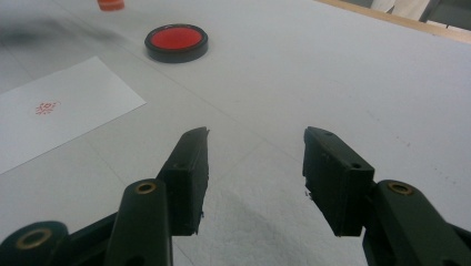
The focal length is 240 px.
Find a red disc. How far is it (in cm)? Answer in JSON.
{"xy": [179, 37], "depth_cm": 26.7}
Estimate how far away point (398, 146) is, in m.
0.18
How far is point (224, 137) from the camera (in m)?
0.18
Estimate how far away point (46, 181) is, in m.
0.15
